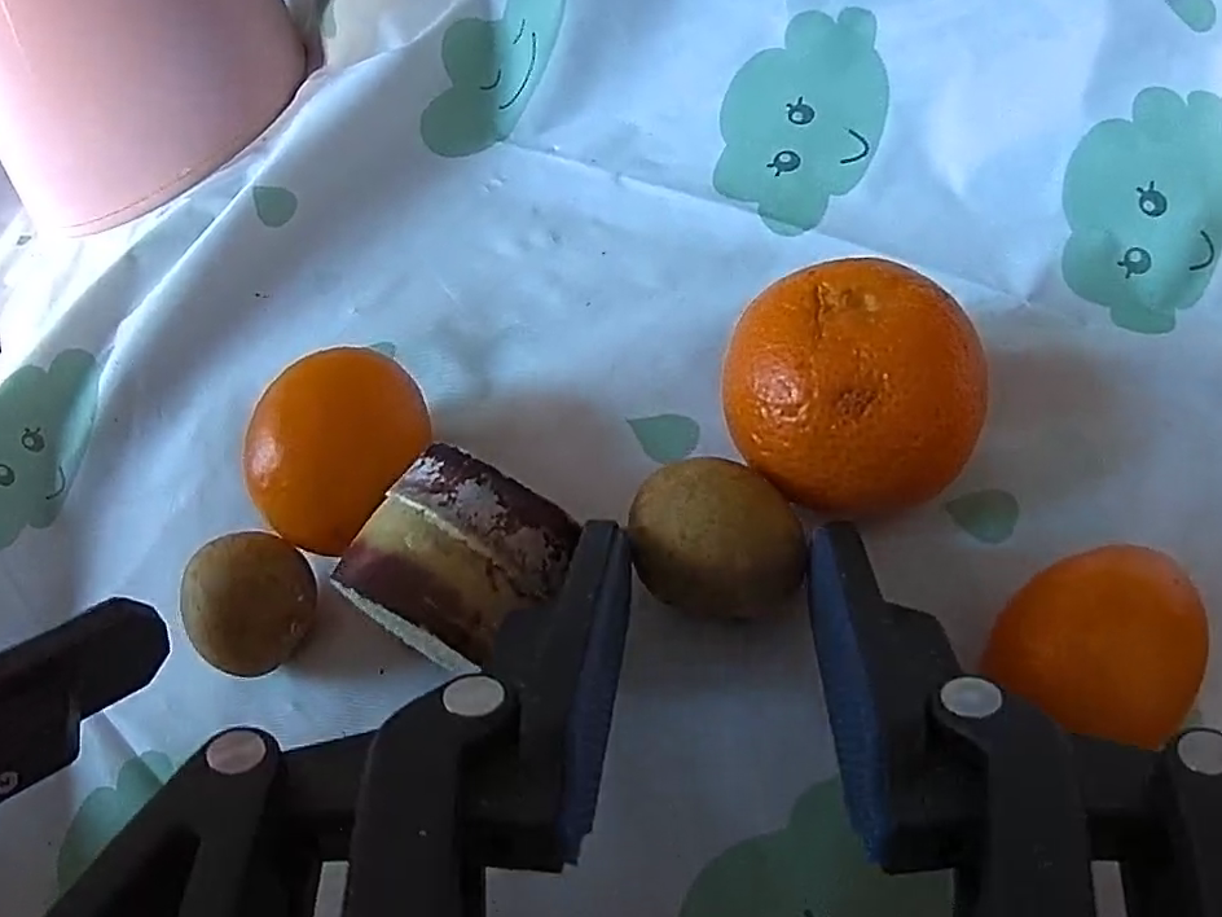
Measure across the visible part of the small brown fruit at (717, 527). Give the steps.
Physical size ≈ 2.5 cm
Edge pixels: (717, 459), (717, 618)
Size in the image = 618 - 459 = 159 px
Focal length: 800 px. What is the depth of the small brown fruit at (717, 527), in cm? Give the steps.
Distance from the camera = focal length * physical size / size in the image = 800 * 2.5 / 159 = 12.6 cm
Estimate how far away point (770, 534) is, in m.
0.121
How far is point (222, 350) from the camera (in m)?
0.174
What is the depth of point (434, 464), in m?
0.119
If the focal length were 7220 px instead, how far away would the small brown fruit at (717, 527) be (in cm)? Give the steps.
Distance from the camera = focal length * physical size / size in the image = 7220 * 2.5 / 159 = 113.5 cm
